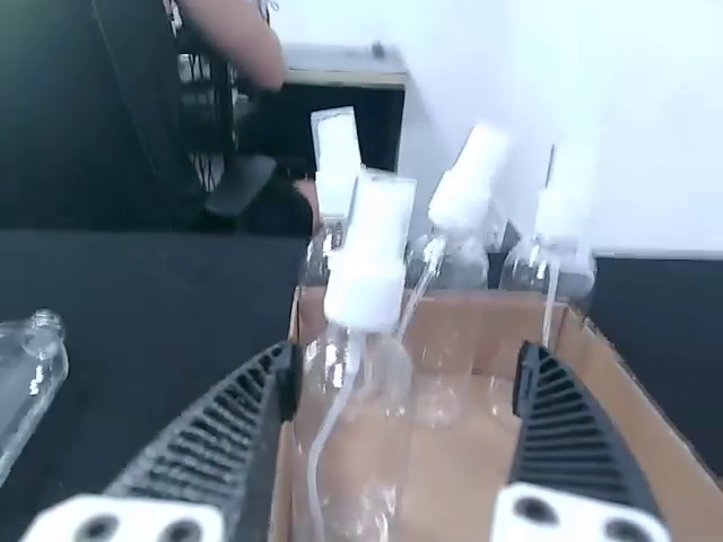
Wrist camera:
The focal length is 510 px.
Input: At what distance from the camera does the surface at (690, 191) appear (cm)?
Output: Approximately 74.3 centimetres.
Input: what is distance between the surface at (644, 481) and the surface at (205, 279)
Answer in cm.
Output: Approximately 29.2 centimetres.
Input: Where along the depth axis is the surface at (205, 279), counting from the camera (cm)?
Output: Approximately 33.6 centimetres.
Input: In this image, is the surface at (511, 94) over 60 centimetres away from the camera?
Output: Yes.
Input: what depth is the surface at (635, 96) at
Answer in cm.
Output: Approximately 82.8 centimetres.
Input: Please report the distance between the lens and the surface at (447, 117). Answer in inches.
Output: Approximately 61.7 inches.
